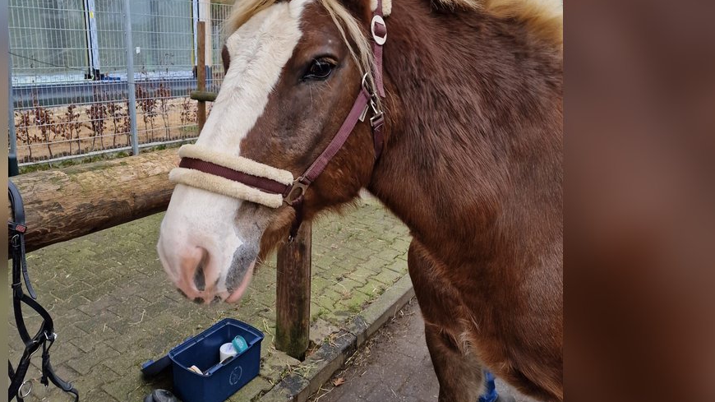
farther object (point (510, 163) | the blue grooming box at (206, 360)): blue grooming box at (206, 360)
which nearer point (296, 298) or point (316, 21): point (316, 21)
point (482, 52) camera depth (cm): 128
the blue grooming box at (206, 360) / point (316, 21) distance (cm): 155
